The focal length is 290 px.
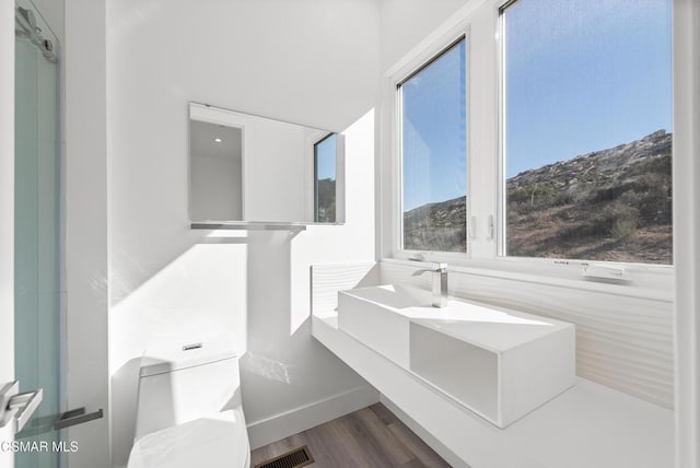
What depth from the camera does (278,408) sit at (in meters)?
1.66

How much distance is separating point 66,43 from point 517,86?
189cm

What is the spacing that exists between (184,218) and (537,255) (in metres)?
1.63

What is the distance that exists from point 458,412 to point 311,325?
108 cm

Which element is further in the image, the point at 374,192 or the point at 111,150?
the point at 374,192

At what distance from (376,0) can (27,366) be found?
2.60 meters

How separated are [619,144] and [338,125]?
1.39 meters

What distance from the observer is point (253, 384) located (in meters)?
1.59

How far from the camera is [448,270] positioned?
152cm

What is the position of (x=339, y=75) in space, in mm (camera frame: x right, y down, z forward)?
(-67, -1022, 1889)

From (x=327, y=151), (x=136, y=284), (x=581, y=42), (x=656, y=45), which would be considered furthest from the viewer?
(x=327, y=151)

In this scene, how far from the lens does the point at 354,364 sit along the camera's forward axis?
1354 millimetres

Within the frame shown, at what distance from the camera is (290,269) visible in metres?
1.70

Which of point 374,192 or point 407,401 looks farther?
point 374,192

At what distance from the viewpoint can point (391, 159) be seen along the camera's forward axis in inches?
81.0

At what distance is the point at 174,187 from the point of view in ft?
4.60

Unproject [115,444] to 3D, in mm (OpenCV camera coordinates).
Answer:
(-1029, 924, 1281)

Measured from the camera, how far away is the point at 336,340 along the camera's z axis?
150cm

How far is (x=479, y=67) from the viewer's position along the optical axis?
143 cm

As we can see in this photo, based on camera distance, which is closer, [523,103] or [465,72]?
[523,103]

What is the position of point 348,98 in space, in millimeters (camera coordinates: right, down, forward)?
(-11, -890, 1925)

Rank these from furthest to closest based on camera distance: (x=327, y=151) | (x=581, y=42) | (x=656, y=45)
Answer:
(x=327, y=151), (x=581, y=42), (x=656, y=45)

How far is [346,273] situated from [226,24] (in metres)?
1.53
